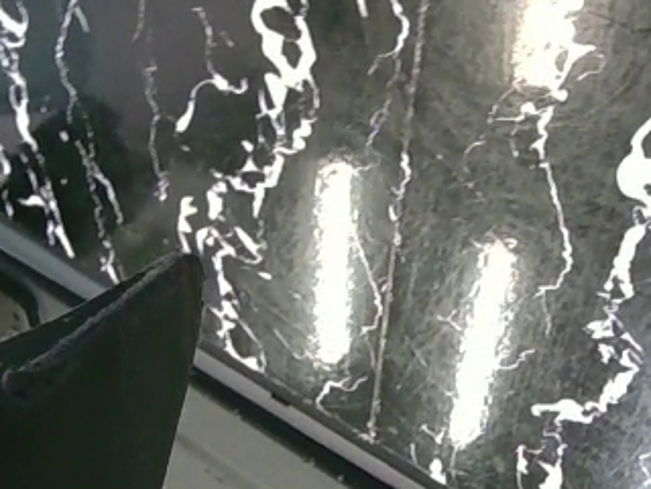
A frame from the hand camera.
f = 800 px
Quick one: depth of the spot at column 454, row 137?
0.239 meters

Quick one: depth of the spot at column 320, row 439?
0.385 meters

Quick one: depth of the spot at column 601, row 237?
0.225 meters

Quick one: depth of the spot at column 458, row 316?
0.281 meters

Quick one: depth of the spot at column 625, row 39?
0.189 meters

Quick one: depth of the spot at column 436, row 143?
0.245 meters

